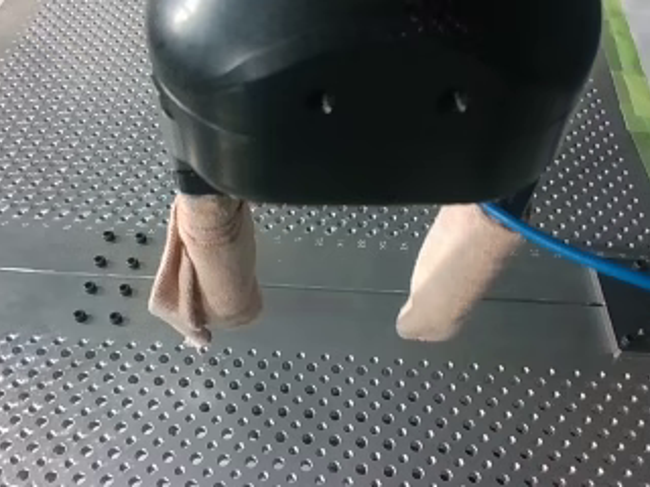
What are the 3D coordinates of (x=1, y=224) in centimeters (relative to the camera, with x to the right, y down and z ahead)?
(-30.8, -1.8, 58.0)

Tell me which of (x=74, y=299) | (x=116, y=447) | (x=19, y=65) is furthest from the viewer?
(x=19, y=65)

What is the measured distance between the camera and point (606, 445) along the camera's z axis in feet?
1.51

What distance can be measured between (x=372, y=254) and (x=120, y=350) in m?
0.24

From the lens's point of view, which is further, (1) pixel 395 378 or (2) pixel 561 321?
(2) pixel 561 321

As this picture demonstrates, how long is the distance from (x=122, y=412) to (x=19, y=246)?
208 millimetres

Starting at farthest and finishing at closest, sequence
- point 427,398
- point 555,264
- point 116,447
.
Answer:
point 555,264 > point 427,398 > point 116,447

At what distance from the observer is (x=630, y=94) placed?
74.5cm

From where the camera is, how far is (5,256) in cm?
55.5

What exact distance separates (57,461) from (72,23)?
1.971ft

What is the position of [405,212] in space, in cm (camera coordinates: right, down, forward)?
(7.9, -3.1, 61.0)

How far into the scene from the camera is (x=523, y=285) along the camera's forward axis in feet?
1.82

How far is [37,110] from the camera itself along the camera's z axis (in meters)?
0.69

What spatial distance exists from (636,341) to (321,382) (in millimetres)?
262

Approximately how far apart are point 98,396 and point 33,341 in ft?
0.27

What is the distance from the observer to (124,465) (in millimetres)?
435

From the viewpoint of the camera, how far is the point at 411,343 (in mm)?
510

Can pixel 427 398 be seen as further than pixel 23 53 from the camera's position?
No

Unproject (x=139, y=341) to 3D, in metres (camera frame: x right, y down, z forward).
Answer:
(-0.153, 0.081, 0.503)

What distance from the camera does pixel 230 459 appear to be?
1.446 feet

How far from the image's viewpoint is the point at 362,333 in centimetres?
51.6

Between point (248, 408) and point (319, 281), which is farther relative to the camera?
point (319, 281)

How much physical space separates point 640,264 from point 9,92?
695 mm
